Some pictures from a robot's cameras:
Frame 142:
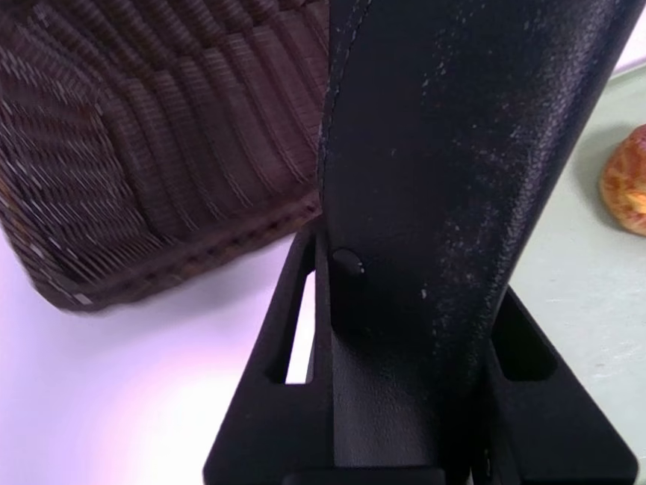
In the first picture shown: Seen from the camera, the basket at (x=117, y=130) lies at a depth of 35.2 cm.
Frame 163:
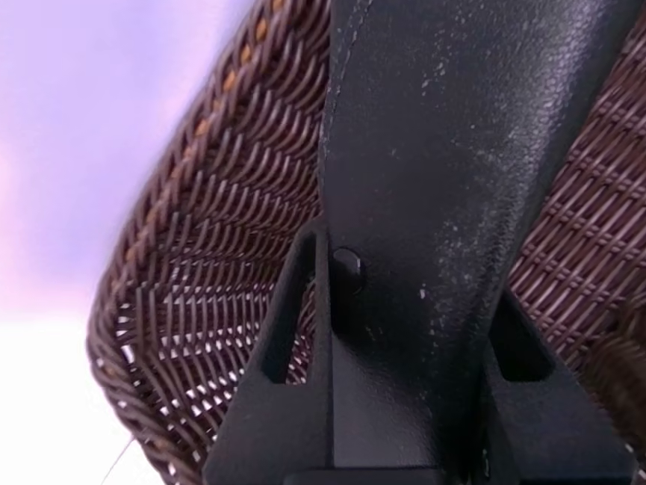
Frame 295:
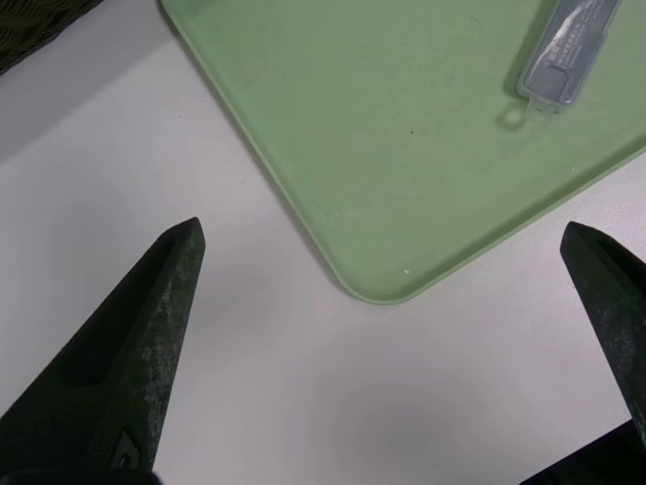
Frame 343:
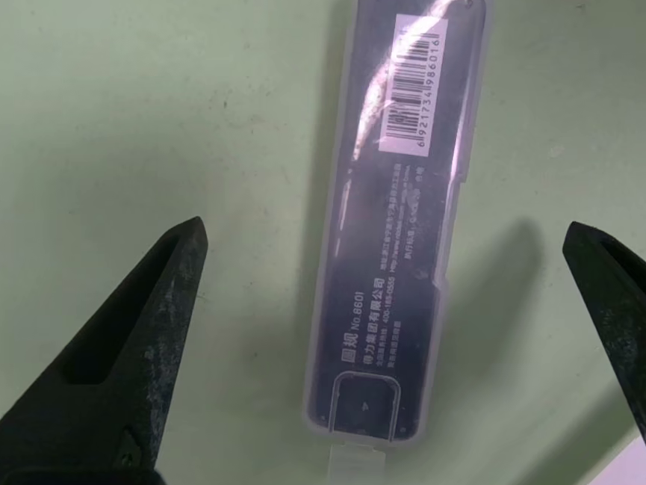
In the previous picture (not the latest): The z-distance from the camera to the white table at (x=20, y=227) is 34.2 cm.
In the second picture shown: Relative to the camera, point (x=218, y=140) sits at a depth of 17.0 cm.
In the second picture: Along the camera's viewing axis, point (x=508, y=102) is 6.5 cm out.
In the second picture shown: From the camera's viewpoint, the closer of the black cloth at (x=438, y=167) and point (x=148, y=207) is the black cloth at (x=438, y=167).
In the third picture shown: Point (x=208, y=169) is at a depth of 32.3 cm.
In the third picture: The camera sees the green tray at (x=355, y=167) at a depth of 30.9 cm.
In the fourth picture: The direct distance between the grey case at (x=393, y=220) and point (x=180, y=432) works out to 9.9 cm.
